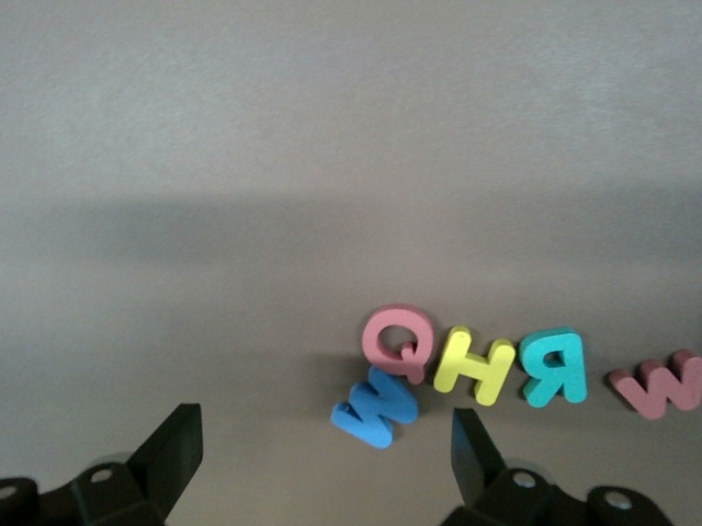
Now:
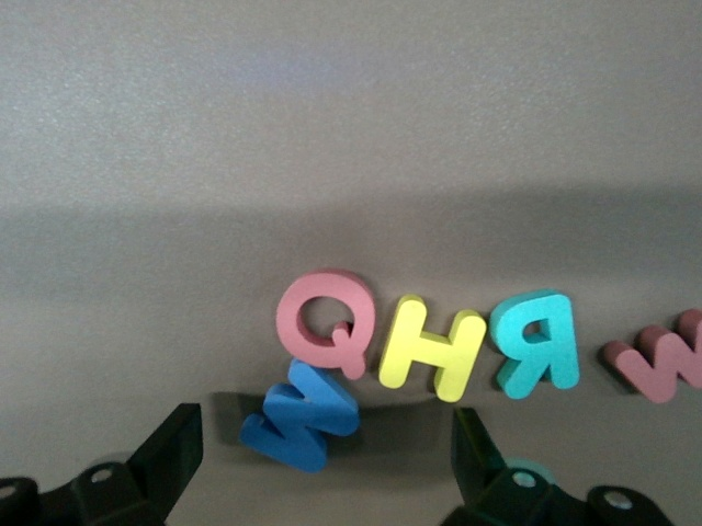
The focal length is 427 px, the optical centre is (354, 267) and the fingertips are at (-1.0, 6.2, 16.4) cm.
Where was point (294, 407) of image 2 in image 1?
[370, 400]
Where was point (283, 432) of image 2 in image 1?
[362, 417]
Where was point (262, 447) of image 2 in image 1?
[346, 426]
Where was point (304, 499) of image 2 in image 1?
[374, 466]
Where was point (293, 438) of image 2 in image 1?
[369, 422]
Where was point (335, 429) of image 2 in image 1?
[400, 418]
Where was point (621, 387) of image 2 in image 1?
[621, 404]
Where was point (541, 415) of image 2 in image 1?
[555, 421]
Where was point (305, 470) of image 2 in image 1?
[376, 445]
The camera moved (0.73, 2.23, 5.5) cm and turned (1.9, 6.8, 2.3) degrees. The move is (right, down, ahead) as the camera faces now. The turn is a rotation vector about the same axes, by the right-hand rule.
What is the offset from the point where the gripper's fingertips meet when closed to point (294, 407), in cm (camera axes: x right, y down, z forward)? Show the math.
Match in image 1: (370, 400)
Lens distortion: small
Without the rotation = (370, 400) rotated by (-1.9, -6.8, -2.3) degrees = (325, 416)
Parallax in x = 325 - 294 = 31 px
Pixels from centre = 325 - 354 = -29 px
Depth = (focal length * move right - pixels from centre * move ahead) / parallax = (427 * 0.73 - (-29) * 5.5) / 31 = (311.71 - (-159.5)) / 31 = 471.21 / 31 = 15.2 cm
Right of the camera = (x - centre x) * depth / focal length = (294 - 354) * 15.2 / 427 = -2.1 cm
Down from the camera = (y - centre y) * depth / focal length = (407 - 267) * 15.2 / 427 = 5.0 cm
From the fingertips = (right, down, depth) - fingertips = (-2.1, 5.0, 15.2) - (-1.0, 6.2, 16.4) = (-1.1, -1.2, -1.2) cm
Would closing now pinch that exact spot? maybe
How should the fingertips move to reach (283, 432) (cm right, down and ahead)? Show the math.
Match in image 1: (362, 417)
Lens distortion: small
Without the rotation = (362, 417) rotated by (-1.9, -6.8, -2.3) degrees = (317, 434)
Parallax in x = 317 - 283 = 34 px
Pixels from centre = 317 - 354 = -37 px
Depth = (focal length * move right - pixels from centre * move ahead) / parallax = (427 * 0.73 - (-37) * 5.5) / 34 = (311.71 - (-203.5)) / 34 = 515.21 / 34 = 15.2 cm
Right of the camera = (x - centre x) * depth / focal length = (283 - 354) * 15.2 / 427 = -2.5 cm
Down from the camera = (y - centre y) * depth / focal length = (432 - 267) * 15.2 / 427 = 5.9 cm
From the fingertips = (right, down, depth) - fingertips = (-2.5, 5.9, 15.2) - (-1.0, 6.2, 16.4) = (-1.5, -0.3, -1.2) cm
Would closing now pinch that exact spot? yes
